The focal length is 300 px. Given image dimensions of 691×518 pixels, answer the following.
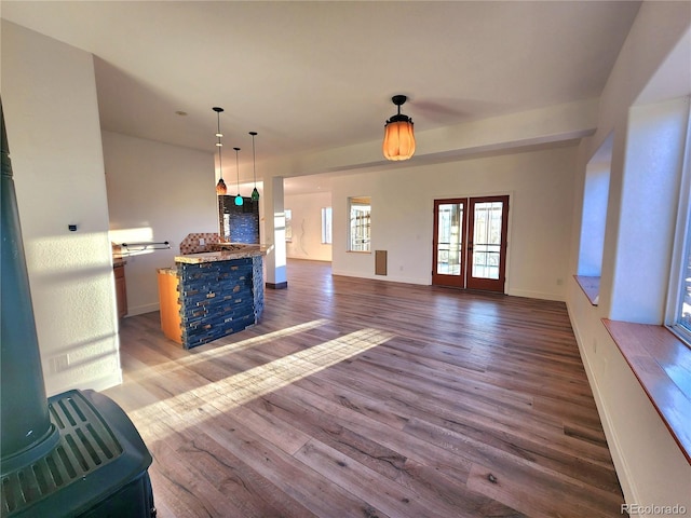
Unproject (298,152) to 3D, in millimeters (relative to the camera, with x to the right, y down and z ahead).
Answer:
(-893, -2023, 5730)

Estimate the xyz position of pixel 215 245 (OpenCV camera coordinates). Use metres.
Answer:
(-2.35, -0.24, 5.45)

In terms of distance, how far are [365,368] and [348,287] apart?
3.86 meters

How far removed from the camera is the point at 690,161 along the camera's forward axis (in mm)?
1841

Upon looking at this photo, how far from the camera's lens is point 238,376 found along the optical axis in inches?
113

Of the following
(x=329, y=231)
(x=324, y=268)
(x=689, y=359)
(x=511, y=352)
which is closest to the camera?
(x=689, y=359)

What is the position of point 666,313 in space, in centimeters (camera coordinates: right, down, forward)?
(212, 36, 198)

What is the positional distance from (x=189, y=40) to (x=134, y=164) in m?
3.24

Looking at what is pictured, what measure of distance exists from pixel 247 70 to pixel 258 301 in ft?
9.76

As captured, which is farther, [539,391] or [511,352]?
[511,352]

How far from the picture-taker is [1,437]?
0.78m

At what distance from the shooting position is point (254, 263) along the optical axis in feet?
14.2

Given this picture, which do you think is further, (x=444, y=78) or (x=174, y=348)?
(x=174, y=348)

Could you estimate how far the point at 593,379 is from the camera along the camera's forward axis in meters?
2.56

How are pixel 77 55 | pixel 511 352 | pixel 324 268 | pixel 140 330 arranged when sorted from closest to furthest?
pixel 77 55, pixel 511 352, pixel 140 330, pixel 324 268

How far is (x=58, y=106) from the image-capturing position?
2.32 meters

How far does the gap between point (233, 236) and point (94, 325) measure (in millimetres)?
8066

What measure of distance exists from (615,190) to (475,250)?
4.28 meters

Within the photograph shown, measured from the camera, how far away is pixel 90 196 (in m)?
2.52

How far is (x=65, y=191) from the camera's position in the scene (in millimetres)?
2389

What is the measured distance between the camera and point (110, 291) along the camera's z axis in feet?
8.84

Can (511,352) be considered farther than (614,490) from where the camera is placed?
Yes

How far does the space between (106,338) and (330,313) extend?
2.90m
